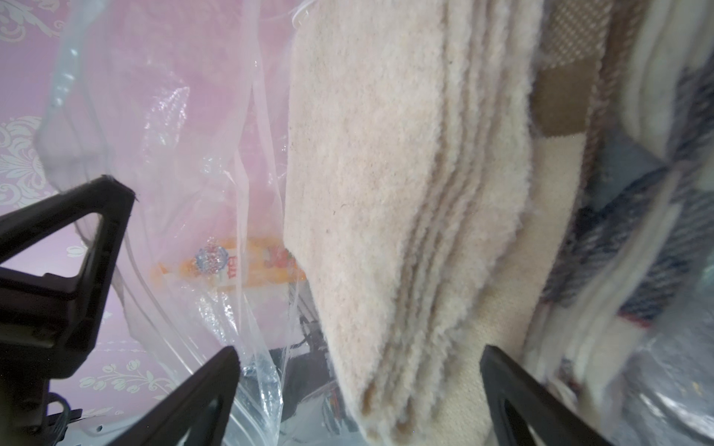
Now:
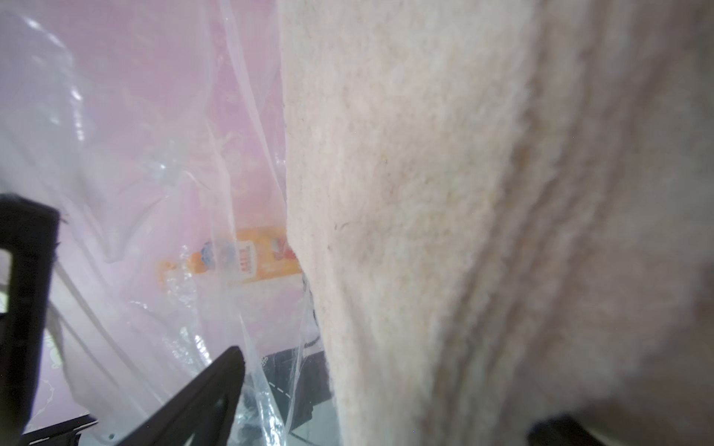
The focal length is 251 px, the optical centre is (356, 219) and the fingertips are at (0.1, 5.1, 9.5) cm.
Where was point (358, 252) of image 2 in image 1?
[352, 224]
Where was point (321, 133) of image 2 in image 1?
[325, 149]
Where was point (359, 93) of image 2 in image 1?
[355, 123]
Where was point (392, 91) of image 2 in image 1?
[376, 123]
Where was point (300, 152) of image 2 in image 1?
[304, 164]
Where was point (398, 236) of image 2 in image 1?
[378, 206]
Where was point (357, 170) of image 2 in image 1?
[352, 172]
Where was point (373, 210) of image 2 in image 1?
[362, 195]
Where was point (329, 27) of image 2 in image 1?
[335, 79]
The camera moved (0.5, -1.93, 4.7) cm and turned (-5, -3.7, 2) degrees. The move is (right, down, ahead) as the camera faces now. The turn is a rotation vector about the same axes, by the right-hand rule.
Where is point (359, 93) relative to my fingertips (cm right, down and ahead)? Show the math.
Same point in image 1: (355, 123)
Lens distortion: small
Corrected for the turn = (355, 123) rotated by (5, 3.7, -2) degrees = (368, 97)
Disparity in x = 368 - 359 = 9 px, too small to triangulate
Depth by eye ~ 9.5 cm
Right of the camera ~ 0.1 cm
Down from the camera ~ -4.5 cm
Offset = (right, down, depth) - fingertips = (0.1, -4.5, 9.5) - (0.1, 5.1, 9.5) = (0.0, -9.6, 0.0) cm
Between the fingers? no
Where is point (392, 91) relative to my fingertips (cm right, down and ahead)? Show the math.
Same point in image 1: (376, 123)
Lens distortion: small
Corrected for the turn = (376, 123) rotated by (5, 3.7, -2) degrees = (390, 95)
Disparity in y = 95 - 91 = 4 px, too small to triangulate
Depth by eye ~ 7.6 cm
Right of the camera ~ 1.1 cm
Down from the camera ~ -3.6 cm
Offset = (right, down, depth) - fingertips = (1.1, -3.6, 7.6) - (0.1, 5.1, 9.5) = (1.0, -8.7, -1.9) cm
Between the fingers? no
